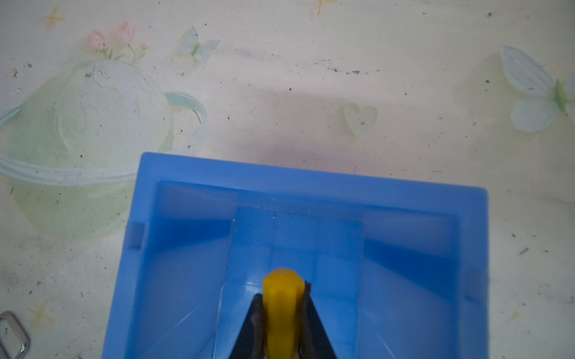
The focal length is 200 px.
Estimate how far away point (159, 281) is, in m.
0.104
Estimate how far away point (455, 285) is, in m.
0.082
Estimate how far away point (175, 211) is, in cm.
11.0
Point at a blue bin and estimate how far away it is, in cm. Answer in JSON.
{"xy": [366, 263], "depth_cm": 17.5}
